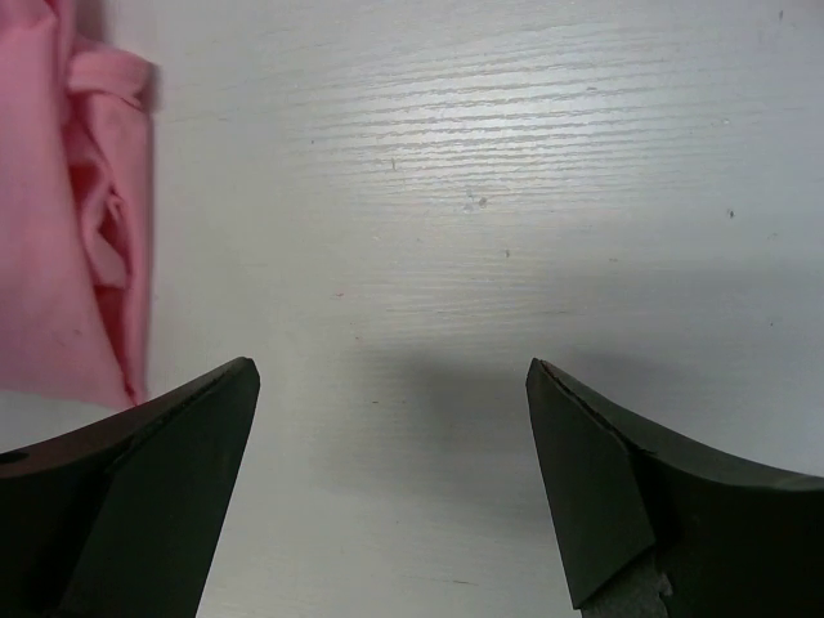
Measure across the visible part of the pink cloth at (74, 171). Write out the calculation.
True span ≈ 18.5 cm
Edges: (74, 31), (74, 398)
Span in pixels = 398 - 31 = 367 px
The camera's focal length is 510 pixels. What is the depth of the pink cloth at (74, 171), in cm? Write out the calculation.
Distance from the camera = focal length · true span / span in pixels = 510 · 18.5 / 367 = 25.7 cm
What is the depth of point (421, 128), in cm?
20.5
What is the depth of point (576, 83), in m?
0.187
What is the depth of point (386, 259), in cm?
22.0
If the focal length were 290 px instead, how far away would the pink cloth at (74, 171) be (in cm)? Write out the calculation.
Distance from the camera = focal length · true span / span in pixels = 290 · 18.5 / 367 = 14.6 cm
